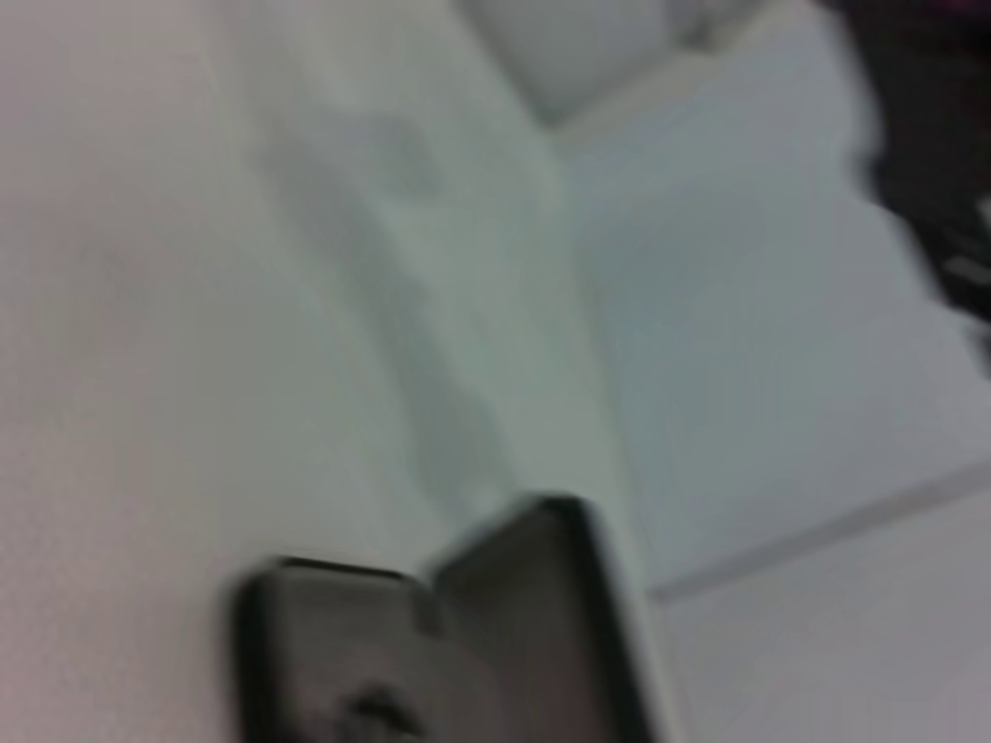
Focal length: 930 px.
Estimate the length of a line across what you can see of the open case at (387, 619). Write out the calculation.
Real size: about 8.6 cm
Endpoints: (233, 619), (626, 619)
Size in the image = 626 - 233 = 393 px
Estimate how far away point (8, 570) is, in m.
0.16
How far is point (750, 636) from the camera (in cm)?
43.5
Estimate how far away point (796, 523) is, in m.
0.45
